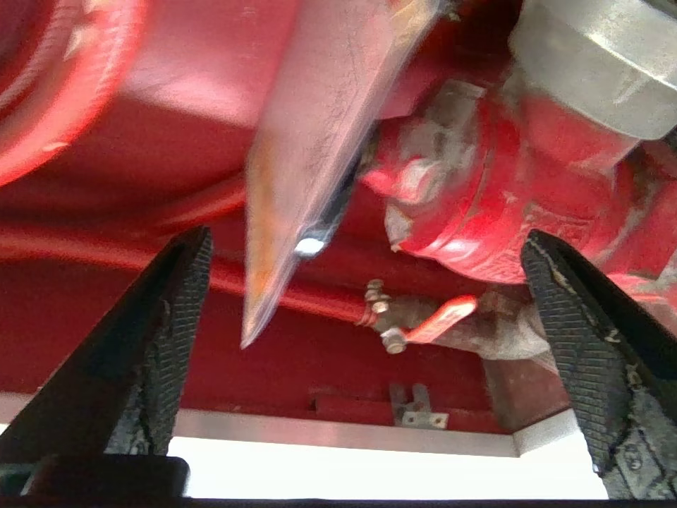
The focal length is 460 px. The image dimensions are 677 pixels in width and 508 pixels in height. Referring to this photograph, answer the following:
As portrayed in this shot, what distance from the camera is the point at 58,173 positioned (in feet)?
1.018

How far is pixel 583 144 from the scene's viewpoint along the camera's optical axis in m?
0.193

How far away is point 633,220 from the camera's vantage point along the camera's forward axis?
0.234m

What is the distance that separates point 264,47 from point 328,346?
235 millimetres

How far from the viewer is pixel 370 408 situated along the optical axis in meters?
0.374

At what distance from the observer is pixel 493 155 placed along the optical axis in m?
0.198

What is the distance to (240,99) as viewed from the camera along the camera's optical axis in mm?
285

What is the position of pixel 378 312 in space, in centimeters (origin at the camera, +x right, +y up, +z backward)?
(3.1, -4.5, -35.0)

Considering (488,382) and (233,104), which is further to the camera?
(488,382)

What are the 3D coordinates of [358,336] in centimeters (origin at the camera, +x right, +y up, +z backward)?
(1.8, -7.2, -39.8)

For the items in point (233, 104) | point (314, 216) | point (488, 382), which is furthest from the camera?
point (488, 382)

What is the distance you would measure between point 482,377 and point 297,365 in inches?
7.04

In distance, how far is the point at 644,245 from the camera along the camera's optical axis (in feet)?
0.772

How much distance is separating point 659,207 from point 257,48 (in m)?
0.232

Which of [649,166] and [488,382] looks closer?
[649,166]

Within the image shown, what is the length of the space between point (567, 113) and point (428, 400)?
0.280 metres

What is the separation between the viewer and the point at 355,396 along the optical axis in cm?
37.6

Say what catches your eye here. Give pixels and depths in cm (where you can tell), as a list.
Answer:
- card (314, 140)
- valve (511, 183): 19.9 cm
